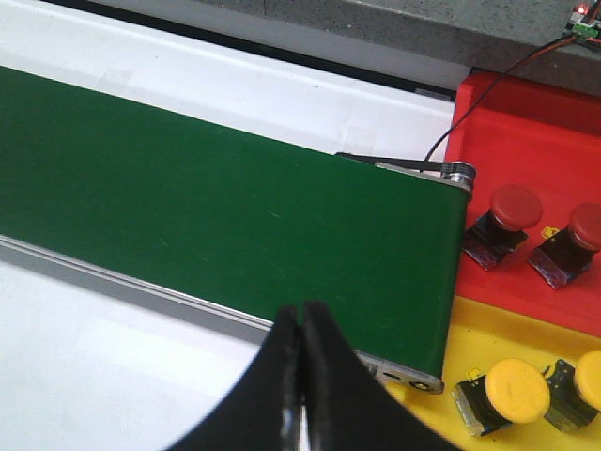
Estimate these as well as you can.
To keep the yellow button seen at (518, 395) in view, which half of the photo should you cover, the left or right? left
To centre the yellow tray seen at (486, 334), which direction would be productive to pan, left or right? right
